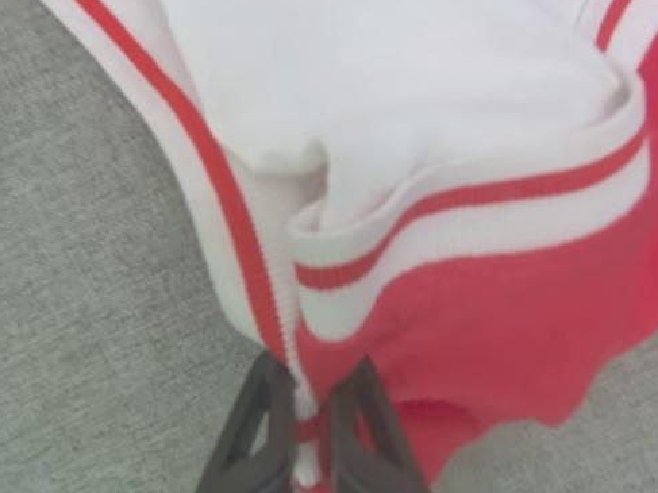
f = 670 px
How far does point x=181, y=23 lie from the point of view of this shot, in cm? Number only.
13.0
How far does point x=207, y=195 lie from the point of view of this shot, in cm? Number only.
13.0
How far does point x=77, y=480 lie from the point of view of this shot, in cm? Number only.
13.2
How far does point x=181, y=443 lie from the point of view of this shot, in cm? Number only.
13.4
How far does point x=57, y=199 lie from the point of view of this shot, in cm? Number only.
13.6
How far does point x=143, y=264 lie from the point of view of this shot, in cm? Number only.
13.6
